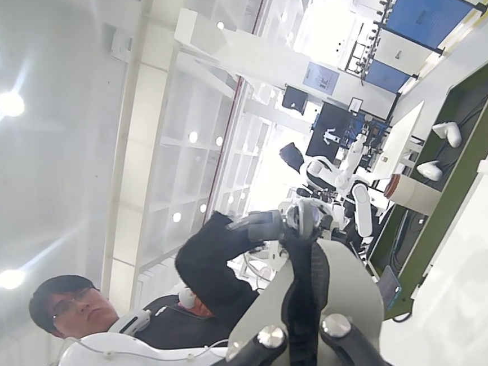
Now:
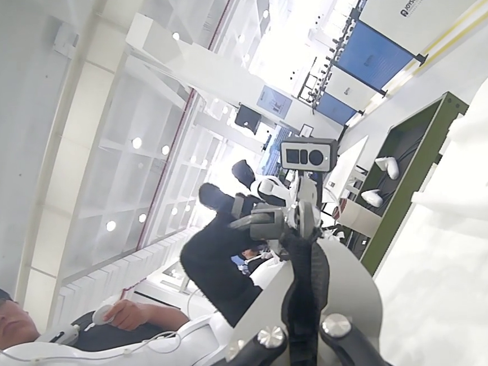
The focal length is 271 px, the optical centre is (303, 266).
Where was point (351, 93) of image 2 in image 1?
[403, 57]
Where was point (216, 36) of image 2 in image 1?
[259, 18]
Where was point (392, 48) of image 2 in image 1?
[447, 1]
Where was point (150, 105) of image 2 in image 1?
[202, 98]
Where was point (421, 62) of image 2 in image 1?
[482, 11]
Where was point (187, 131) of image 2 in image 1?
[237, 119]
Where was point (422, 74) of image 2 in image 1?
[485, 25]
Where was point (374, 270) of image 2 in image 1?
[432, 254]
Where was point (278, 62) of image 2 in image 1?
[323, 35]
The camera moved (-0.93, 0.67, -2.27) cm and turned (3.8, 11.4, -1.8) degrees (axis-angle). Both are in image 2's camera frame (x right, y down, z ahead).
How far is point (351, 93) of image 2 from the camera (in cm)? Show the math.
Same point in image 1: (403, 57)
Lens distortion: too large to triangulate
Depth ≈ 458.8 cm
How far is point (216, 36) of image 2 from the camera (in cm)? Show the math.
Same point in image 1: (259, 18)
Lens distortion: too large to triangulate
Depth ≈ 508.6 cm
